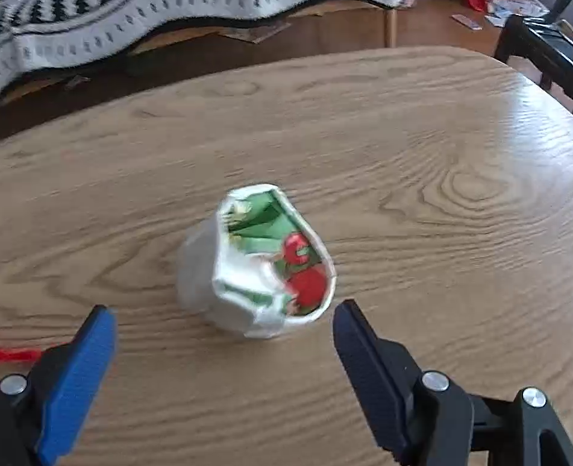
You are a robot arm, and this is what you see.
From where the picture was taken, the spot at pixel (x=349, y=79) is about 322 mm away.
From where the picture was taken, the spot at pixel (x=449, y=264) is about 205 mm away.
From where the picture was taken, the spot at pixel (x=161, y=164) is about 265 mm away.
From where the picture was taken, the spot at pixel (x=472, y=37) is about 1354 mm away.
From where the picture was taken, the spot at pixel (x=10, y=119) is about 1164 mm away.
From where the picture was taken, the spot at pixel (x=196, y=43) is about 1360 mm away.
